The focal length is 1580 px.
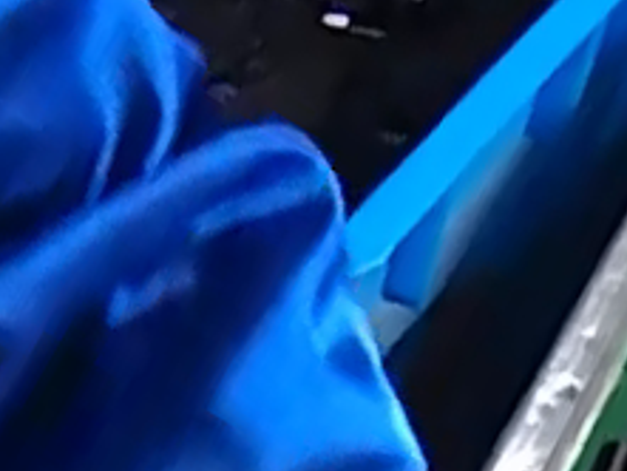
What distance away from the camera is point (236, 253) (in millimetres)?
314

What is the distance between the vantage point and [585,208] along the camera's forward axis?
73.7cm

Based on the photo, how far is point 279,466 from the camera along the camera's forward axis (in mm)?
285

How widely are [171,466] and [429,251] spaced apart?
0.25 meters

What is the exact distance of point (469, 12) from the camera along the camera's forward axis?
783 mm

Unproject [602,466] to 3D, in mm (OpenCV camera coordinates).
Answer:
(74, 59, 416)

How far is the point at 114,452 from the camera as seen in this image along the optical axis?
289 millimetres

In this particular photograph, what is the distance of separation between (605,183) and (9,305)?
0.49 meters

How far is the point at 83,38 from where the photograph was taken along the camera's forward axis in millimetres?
295

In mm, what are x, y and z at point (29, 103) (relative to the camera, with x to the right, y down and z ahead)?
(-52, -24, 287)

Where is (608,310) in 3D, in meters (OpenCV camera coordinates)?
(0.081, 0.021, 0.447)

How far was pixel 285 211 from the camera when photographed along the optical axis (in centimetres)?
31.9

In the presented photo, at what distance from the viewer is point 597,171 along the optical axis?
72.4cm

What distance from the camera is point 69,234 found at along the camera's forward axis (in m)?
0.29
